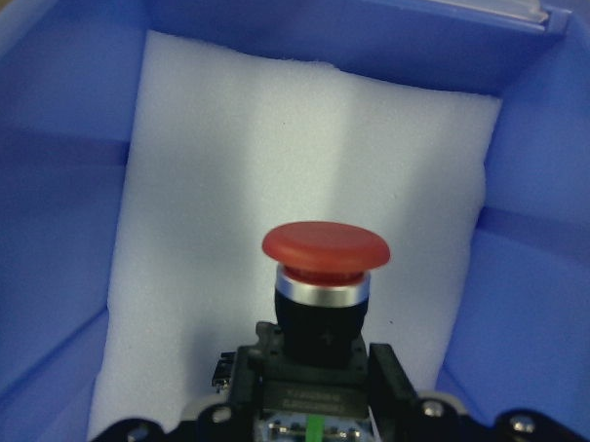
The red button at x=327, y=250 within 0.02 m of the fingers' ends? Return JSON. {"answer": false}
